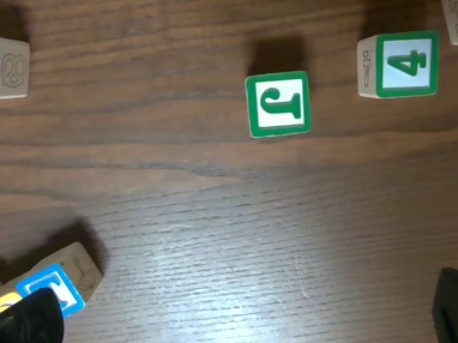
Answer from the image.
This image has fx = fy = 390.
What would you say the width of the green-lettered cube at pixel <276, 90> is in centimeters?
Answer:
The span of the green-lettered cube at pixel <276, 90> from edge to edge is 2.9cm.
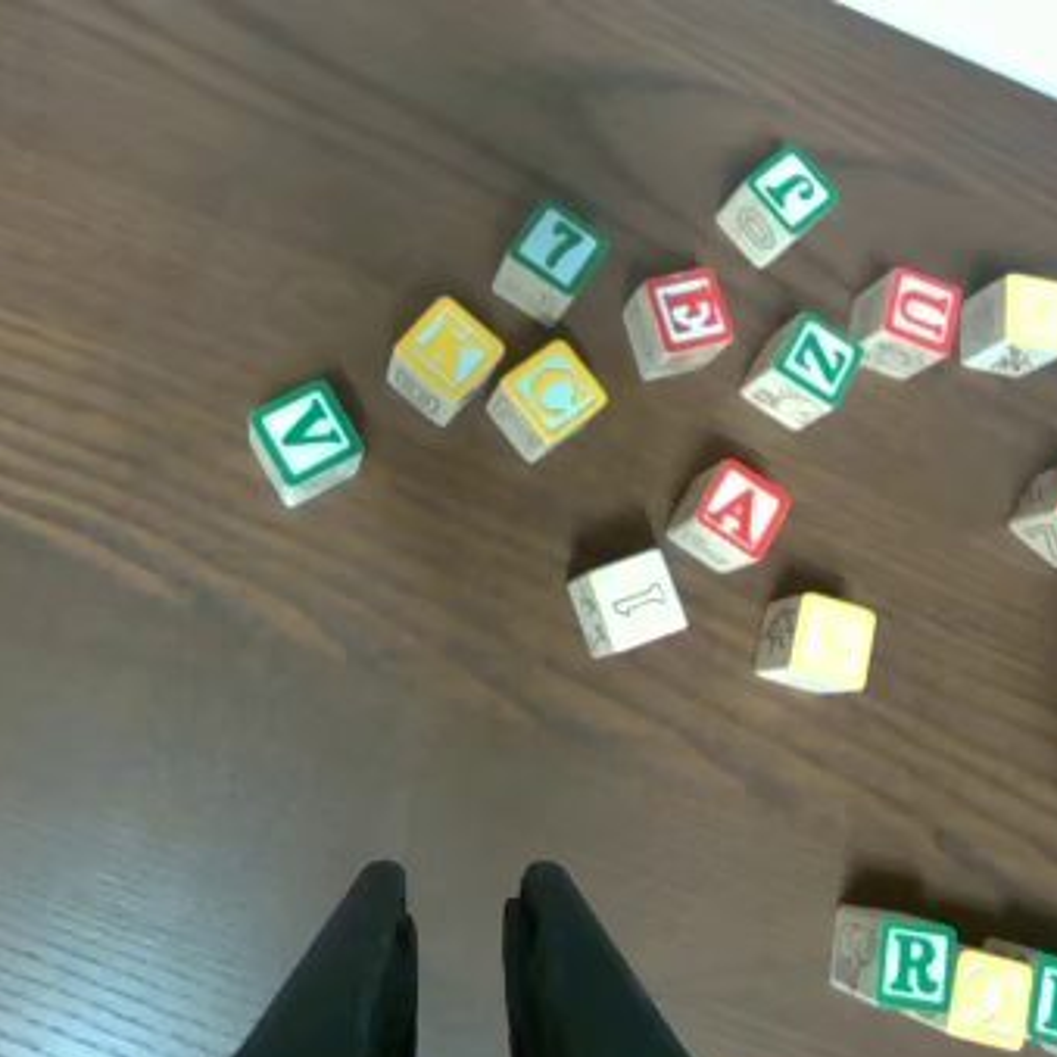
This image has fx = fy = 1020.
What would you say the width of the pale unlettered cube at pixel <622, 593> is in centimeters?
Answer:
The span of the pale unlettered cube at pixel <622, 593> from edge to edge is 3.5cm.
